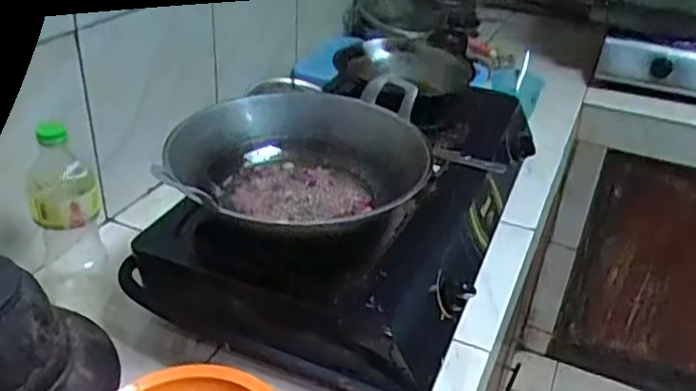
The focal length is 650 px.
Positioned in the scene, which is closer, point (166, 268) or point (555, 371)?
point (166, 268)

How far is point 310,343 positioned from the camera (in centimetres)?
71.6

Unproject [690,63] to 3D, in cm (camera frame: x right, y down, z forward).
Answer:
(79.5, -30.7, 151.0)

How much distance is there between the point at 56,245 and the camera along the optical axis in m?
0.797

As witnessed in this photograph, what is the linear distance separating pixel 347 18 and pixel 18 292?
108.6 cm

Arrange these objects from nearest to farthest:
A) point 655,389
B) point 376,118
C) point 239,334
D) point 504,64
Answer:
1. point 239,334
2. point 376,118
3. point 504,64
4. point 655,389

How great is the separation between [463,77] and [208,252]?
633mm

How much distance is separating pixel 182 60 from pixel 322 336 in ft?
1.820

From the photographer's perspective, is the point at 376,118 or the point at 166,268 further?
the point at 376,118

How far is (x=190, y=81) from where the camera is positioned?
107.1cm

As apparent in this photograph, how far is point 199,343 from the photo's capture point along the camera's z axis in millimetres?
759

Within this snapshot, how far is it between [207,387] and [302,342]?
0.112 m

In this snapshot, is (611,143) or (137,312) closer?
(137,312)

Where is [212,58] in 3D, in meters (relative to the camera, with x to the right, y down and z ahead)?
(-0.228, -0.231, 1.099)

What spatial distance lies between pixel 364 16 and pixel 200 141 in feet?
2.875

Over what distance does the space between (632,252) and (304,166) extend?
1.112 meters

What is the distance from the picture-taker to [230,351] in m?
0.743

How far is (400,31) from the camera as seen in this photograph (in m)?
1.531

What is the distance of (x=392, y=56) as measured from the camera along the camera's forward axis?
1.133m

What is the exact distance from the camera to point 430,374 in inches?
26.86

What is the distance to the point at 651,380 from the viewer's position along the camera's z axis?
171.2cm

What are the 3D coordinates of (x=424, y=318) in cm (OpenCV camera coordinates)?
(8.6, 13.8, 73.3)

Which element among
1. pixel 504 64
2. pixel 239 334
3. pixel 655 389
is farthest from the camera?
pixel 655 389
